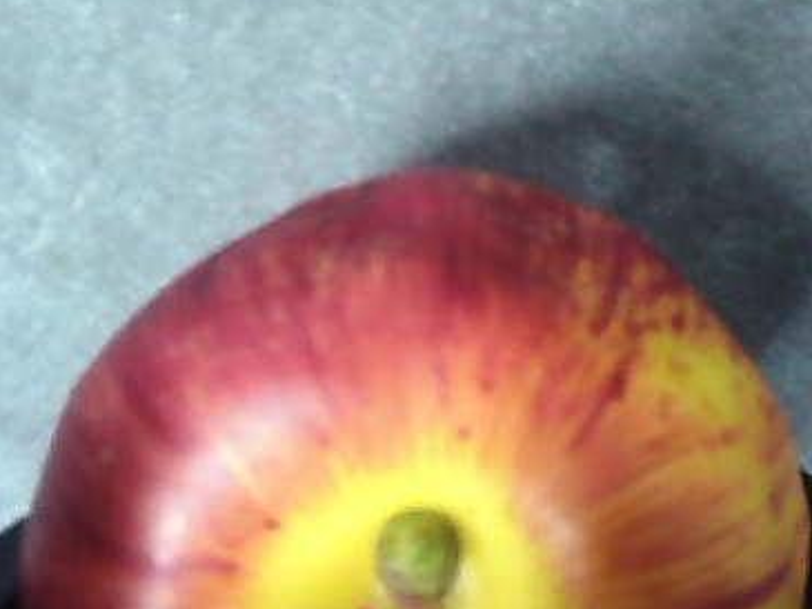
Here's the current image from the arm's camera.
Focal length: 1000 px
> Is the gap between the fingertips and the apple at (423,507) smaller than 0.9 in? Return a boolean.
False
